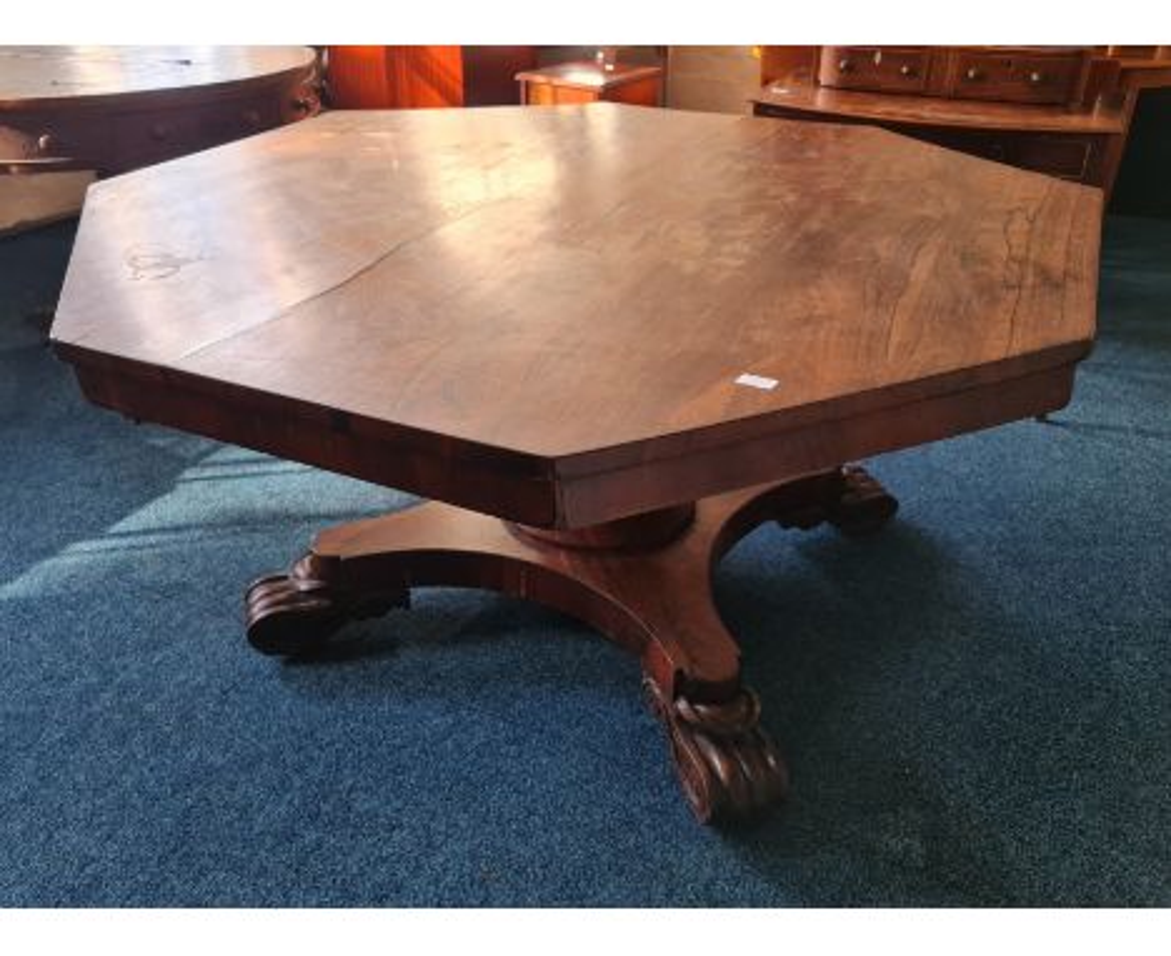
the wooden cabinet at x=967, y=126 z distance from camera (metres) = 3.4
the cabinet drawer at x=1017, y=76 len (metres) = 0.3
